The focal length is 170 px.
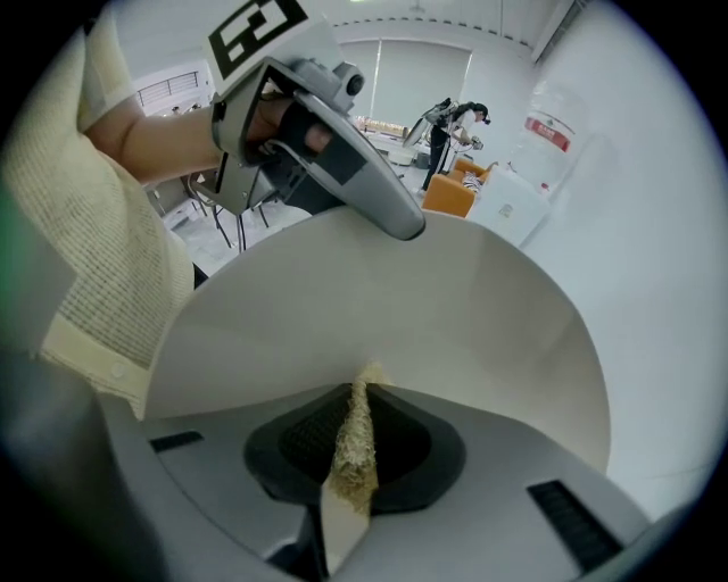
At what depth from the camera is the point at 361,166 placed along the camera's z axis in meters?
0.078

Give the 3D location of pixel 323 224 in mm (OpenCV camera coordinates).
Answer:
(-25, -48, 108)

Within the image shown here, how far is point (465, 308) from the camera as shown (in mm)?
145

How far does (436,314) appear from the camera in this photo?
0.150 meters

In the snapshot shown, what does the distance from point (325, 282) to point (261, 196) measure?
0.083 metres

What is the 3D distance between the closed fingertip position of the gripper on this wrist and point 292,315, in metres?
0.058

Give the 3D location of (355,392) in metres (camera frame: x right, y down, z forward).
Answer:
(-0.004, 0.065, 0.107)

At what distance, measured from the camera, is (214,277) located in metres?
0.084

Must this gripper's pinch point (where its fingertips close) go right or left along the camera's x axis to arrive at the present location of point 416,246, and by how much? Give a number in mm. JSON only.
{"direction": "right", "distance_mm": 52}

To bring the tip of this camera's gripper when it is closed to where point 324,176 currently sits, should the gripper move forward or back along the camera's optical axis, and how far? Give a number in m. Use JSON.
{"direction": "back", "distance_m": 0.023}

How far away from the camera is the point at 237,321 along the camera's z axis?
0.317 ft

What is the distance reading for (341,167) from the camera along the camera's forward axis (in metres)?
0.079

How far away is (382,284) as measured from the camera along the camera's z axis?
13.8 centimetres

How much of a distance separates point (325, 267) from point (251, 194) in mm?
82

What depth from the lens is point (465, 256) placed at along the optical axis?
5.16 inches

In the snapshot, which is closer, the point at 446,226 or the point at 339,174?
the point at 339,174

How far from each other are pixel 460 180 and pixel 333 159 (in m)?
2.384

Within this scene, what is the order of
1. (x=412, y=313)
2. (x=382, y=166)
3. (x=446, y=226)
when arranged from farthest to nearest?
(x=412, y=313), (x=446, y=226), (x=382, y=166)

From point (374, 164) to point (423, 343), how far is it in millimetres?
147

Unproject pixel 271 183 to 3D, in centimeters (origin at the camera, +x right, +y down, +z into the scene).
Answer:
(-6.5, -8.3, 10.3)

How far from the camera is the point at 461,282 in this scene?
0.140m

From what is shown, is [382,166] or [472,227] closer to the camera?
[382,166]

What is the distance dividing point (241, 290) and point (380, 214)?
0.321 ft

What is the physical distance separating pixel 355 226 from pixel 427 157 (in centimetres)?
355.8

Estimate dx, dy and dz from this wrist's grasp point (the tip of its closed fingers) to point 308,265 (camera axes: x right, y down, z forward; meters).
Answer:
(-0.028, -0.075, 0.006)

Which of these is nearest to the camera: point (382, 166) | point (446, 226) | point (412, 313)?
point (382, 166)

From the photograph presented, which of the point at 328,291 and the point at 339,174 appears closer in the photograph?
the point at 339,174
